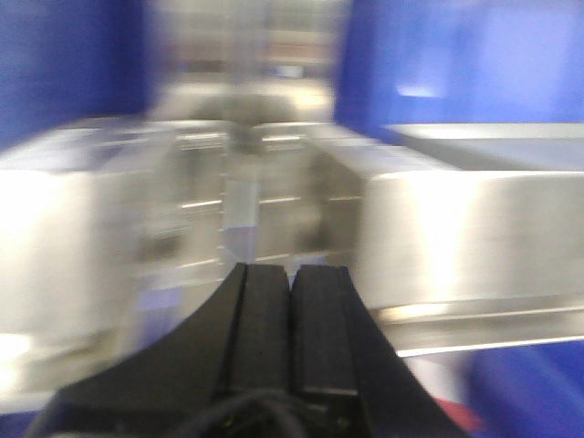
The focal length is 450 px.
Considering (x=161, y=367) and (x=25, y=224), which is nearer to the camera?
(x=161, y=367)

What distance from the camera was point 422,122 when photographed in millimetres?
428

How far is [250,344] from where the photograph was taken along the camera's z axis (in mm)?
83

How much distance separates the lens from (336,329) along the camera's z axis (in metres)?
0.087

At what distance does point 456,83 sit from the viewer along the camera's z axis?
1.402 feet

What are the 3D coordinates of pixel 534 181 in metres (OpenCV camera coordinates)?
(0.116, -0.008, 0.208)

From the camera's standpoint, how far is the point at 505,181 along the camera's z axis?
204 millimetres

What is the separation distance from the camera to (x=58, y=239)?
168 mm

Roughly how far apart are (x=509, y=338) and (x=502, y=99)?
285 mm

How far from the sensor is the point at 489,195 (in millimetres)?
204

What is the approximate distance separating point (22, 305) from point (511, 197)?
0.688 feet

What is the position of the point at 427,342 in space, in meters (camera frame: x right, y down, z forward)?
(0.073, 0.072, 0.228)

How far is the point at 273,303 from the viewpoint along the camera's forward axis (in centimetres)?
9.8

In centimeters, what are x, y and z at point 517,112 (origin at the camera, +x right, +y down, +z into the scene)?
(23.9, -8.8, 45.9)

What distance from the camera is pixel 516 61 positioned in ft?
1.455

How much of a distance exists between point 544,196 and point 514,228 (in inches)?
0.80

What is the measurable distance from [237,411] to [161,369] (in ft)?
0.046

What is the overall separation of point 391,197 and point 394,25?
0.251 m

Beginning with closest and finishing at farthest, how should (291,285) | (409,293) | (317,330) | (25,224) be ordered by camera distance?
(317,330), (291,285), (25,224), (409,293)

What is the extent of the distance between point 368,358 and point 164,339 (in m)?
0.036

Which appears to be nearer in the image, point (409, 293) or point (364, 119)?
point (409, 293)

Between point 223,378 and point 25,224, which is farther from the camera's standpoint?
point 25,224

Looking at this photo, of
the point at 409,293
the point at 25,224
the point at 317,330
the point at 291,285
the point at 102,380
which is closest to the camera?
the point at 102,380
